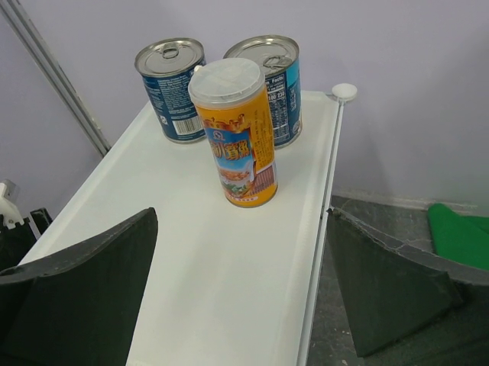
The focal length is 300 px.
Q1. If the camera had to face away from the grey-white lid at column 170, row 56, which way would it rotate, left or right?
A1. right

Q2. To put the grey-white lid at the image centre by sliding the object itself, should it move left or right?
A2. right

